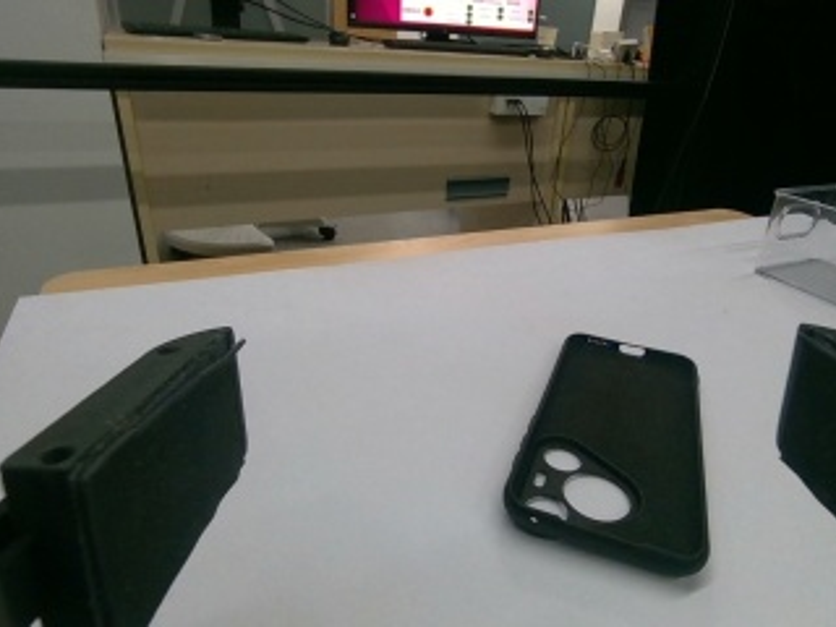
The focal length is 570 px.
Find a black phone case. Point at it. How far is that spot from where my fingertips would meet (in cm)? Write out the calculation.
Where the fingertips would meet: pixel (498, 351), depth ≈ 11.4 cm
Black phone case: pixel (617, 416), depth ≈ 29.4 cm
Ahead = object depth - fingertip depth = 29.4 - 11.4 = 18.0 cm
Right of the fingertips ≈ 7.7 cm
Down from the fingertips ≈ 4.6 cm
Straight-line distance = √(ahead² + right² + down²) = √(18.0² + 7.7² + 4.6²) = 20.1 cm
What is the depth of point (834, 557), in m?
0.220
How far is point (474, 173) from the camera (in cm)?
166.2
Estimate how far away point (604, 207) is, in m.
1.908
